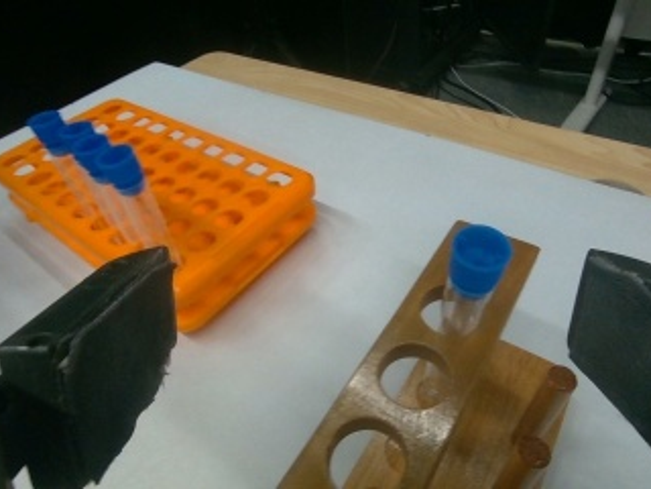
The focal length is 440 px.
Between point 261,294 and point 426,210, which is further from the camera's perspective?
point 426,210

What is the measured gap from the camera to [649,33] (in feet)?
4.257

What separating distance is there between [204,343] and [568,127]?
1.496m

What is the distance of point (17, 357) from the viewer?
0.056 metres

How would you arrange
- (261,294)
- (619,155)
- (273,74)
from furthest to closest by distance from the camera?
(273,74) → (619,155) → (261,294)

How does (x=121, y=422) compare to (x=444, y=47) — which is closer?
(x=121, y=422)

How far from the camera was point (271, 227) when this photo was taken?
0.873 feet

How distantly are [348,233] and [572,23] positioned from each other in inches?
77.24

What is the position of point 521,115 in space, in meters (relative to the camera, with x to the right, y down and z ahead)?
(0.689, -0.454, 1.544)

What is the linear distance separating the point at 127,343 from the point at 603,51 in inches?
66.26

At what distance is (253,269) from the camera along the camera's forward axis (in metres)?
0.273

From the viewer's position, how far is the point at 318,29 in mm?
1495

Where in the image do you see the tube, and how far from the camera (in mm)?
(475, 274), 119 mm

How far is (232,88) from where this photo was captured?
1.635ft

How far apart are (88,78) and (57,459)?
4.139 feet

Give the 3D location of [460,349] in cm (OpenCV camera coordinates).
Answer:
(4.4, 3.4, 14.4)

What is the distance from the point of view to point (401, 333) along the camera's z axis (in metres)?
0.151

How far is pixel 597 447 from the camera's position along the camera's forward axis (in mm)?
197
